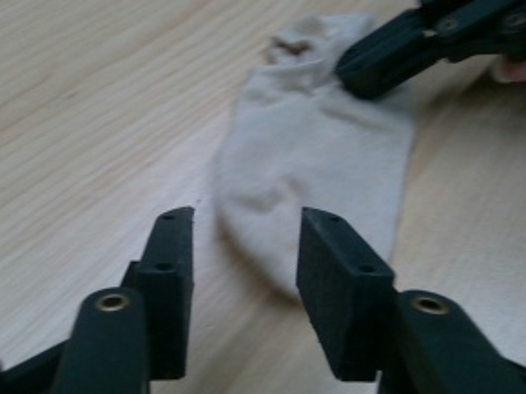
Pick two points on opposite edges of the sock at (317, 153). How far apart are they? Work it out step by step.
Real size ≈ 8.1 cm
Edge pixels: (225, 136), (405, 170)
Size in pixels = √((405 - 225)² + (170 - 136)²) = 183 px
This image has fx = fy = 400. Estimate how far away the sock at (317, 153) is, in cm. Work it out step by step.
Depth = focal length · real size / size in pixels = 400 · 8.1 / 183 = 17.7 cm
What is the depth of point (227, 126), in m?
0.189
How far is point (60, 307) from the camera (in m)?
0.140
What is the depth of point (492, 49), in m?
0.164
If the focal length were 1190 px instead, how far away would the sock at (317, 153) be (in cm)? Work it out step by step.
Depth = focal length · real size / size in pixels = 1190 · 8.1 / 183 = 52.7 cm
